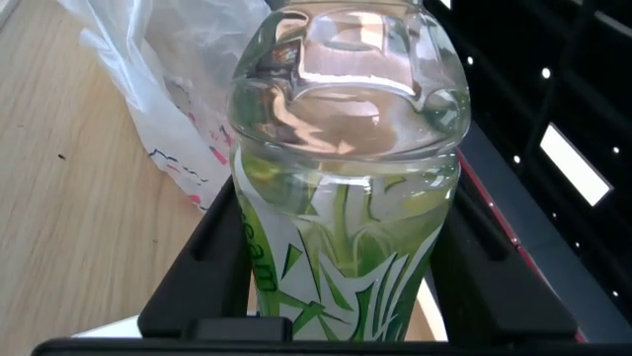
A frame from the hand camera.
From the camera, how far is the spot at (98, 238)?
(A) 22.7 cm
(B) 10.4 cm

(A) 22.7 cm

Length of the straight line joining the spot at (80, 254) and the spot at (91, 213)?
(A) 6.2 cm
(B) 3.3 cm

(B) 3.3 cm

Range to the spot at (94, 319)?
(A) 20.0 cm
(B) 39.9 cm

(A) 20.0 cm

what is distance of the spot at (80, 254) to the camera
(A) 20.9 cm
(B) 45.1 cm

(A) 20.9 cm

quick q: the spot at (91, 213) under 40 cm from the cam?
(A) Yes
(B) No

(A) Yes

